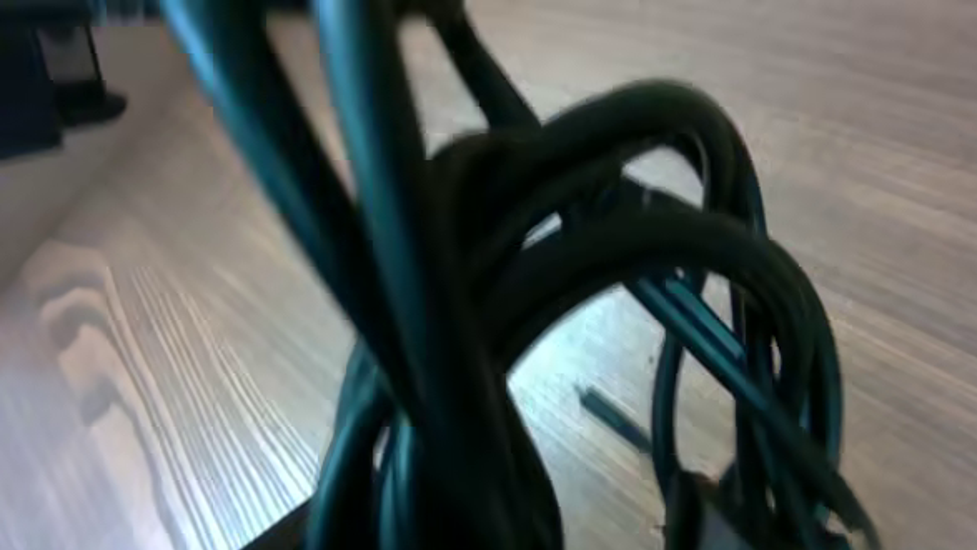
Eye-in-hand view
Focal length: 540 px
From the viewpoint of this photo, the plug at pixel x=749, y=542 is 3 in away.
Horizontally, the plug at pixel x=749, y=542 is offset from the gripper to the right.
